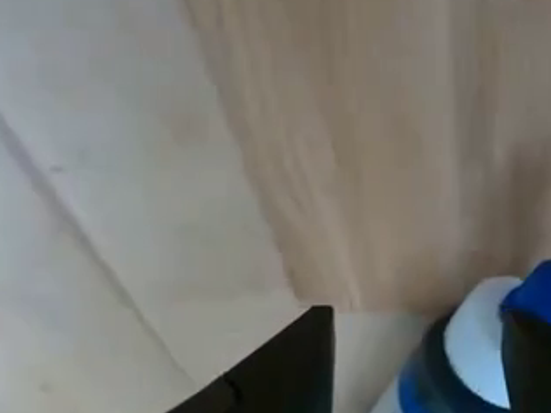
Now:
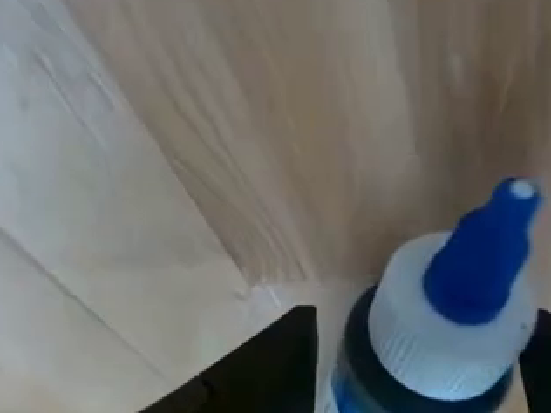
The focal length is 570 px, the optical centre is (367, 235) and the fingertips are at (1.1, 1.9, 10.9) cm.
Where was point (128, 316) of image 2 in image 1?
[187, 341]
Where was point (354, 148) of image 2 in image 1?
[415, 209]
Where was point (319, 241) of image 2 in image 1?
[369, 279]
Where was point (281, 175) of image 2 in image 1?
[353, 223]
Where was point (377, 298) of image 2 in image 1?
[451, 326]
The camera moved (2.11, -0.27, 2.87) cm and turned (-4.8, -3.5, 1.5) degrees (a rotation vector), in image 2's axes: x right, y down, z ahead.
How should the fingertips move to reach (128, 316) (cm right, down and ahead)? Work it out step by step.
In image 1: (187, 341)
Lens distortion: small
With the camera's turn undone = (187, 341) rotated by (4.8, 3.5, -1.5) degrees = (229, 295)
Disparity in x = 229 - 128 = 101 px
Pixels from centre = 229 - 367 = -138 px
Depth = (focal length * move right - pixels from centre * move ahead) / disparity = (570 * 2.11 - (-138) * 2.87) / 101 = (1202.7 - (-396.06)) / 101 = 1598.76 / 101 = 15.8 cm
Right of the camera = (x - centre x) * depth / focal length = (128 - 367) * 15.8 / 570 = -6.6 cm
Down from the camera = (y - centre y) * depth / focal length = (316 - 235) * 15.8 / 570 = 2.2 cm
Offset = (right, down, depth) - fingertips = (-6.6, 2.2, 15.8) - (1.1, 1.9, 10.9) = (-7.7, 0.3, 4.9) cm
If I closed now, would that point be between the fingertips? no
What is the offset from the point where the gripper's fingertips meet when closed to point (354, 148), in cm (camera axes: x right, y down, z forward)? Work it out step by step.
In image 1: (415, 209)
Lens distortion: small
With the camera's turn undone = (415, 209) rotated by (4.8, 3.5, -1.5) degrees = (449, 159)
Disparity in x = 449 - 354 = 95 px
Pixels from centre = 449 - 367 = 82 px
Depth = (focal length * move right - pixels from centre * move ahead) / disparity = (570 * 2.11 - 82 * 2.87) / 95 = (1202.7 - 235.34) / 95 = 967.36 / 95 = 10.2 cm
Right of the camera = (x - centre x) * depth / focal length = (354 - 367) * 10.2 / 570 = -0.2 cm
Down from the camera = (y - centre y) * depth / focal length = (148 - 235) * 10.2 / 570 = -1.6 cm
Offset = (right, down, depth) - fingertips = (-0.2, -1.6, 10.2) - (1.1, 1.9, 10.9) = (-1.3, -3.5, -0.7) cm
If I closed now, would that point be between the fingertips? no
